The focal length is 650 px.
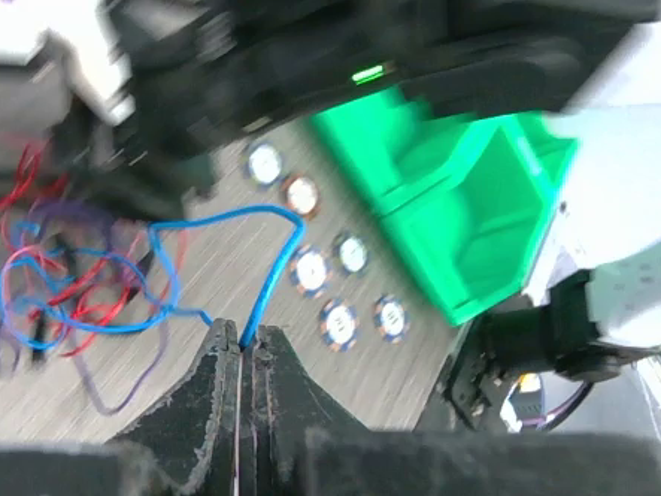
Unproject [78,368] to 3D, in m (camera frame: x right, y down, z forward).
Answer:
(-0.143, 0.068, 0.351)

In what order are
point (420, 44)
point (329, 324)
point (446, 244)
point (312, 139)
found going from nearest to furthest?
1. point (420, 44)
2. point (329, 324)
3. point (312, 139)
4. point (446, 244)

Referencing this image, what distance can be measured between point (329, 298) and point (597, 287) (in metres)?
0.225

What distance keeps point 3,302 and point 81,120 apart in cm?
12.9

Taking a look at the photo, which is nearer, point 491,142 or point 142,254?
point 142,254

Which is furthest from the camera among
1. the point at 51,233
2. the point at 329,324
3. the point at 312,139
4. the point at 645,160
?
the point at 645,160

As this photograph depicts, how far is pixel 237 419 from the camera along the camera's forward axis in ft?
0.287

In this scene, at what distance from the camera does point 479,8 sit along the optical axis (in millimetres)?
223

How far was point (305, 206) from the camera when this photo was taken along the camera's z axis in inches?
20.54

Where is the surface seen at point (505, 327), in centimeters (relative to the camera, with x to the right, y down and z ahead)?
(16.5, 7.7, 63.9)

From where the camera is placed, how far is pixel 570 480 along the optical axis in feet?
0.113

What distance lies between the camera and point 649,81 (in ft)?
0.846

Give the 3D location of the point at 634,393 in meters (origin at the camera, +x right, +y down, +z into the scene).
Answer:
(0.401, 0.194, 0.900)

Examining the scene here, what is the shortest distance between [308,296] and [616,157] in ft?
1.700

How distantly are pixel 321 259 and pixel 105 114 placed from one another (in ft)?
0.924

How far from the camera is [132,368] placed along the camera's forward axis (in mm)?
376

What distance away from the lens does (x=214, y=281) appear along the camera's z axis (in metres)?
0.438

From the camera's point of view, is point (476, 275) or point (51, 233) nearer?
point (51, 233)

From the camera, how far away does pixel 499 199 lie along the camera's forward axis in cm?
68.7

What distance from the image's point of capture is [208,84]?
265 mm

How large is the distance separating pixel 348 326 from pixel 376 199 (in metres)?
0.109

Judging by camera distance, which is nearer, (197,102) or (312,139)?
(197,102)

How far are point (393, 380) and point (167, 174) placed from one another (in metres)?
0.323
